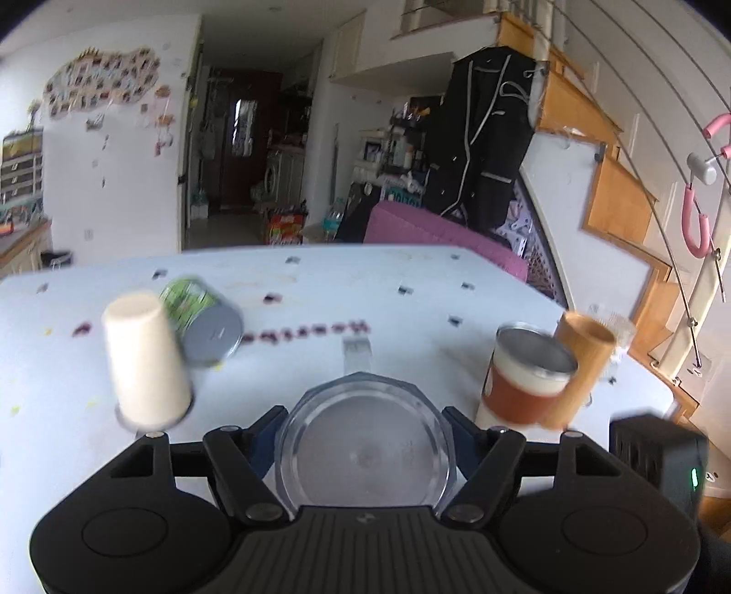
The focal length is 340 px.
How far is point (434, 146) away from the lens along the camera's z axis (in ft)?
3.678

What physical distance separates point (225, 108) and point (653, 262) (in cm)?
445.8

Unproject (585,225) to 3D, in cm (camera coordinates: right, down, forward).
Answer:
(57.9, -28.2, 72.7)

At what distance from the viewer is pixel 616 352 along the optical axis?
1.059ft

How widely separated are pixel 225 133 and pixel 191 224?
133.6 centimetres

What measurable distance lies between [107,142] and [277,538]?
265.8 centimetres

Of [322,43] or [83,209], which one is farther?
[322,43]

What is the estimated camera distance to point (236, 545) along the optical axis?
53mm

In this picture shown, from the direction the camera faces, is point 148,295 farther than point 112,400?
No

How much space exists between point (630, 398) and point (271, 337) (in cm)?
54.0

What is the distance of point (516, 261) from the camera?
88.4cm

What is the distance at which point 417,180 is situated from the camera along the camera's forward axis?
4.581 feet

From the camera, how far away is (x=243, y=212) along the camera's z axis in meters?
3.877

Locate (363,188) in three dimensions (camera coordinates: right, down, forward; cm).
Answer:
(-0.9, -89.8, 198.3)

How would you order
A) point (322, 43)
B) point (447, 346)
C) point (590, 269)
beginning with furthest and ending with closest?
point (322, 43) → point (590, 269) → point (447, 346)

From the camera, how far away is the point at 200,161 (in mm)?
3380

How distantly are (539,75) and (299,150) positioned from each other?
8.563ft

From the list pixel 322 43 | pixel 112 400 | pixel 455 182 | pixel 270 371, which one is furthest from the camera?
pixel 322 43

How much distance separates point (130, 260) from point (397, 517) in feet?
2.274

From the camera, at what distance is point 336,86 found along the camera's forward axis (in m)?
1.997

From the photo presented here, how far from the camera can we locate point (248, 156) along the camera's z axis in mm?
3820

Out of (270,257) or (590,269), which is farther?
(590,269)

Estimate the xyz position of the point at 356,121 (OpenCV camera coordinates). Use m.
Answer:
(-0.062, -1.582, 2.193)
